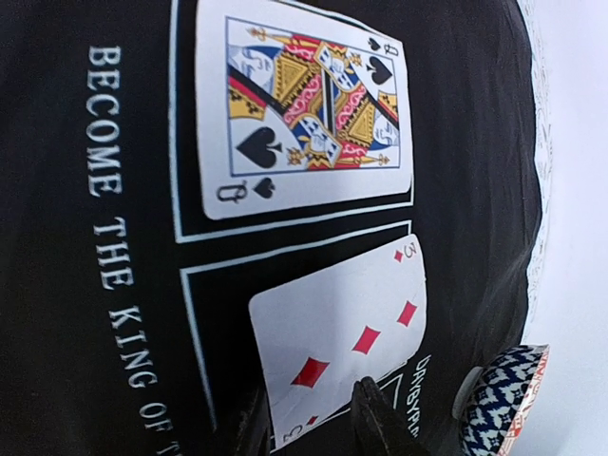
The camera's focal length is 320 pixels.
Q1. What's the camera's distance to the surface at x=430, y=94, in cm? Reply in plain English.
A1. The range from the camera to the surface at x=430, y=94 is 13.3 cm.

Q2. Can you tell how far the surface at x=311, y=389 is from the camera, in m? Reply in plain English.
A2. The range from the camera to the surface at x=311, y=389 is 0.104 m.

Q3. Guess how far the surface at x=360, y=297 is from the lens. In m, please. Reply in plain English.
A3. Looking through the camera, the surface at x=360, y=297 is about 0.113 m away.

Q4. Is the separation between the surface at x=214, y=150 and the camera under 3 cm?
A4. no

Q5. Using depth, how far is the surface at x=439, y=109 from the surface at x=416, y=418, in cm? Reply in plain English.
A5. The 3D distance between the surface at x=439, y=109 and the surface at x=416, y=418 comes to 17.5 cm.

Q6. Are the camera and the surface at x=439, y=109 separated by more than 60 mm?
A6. yes

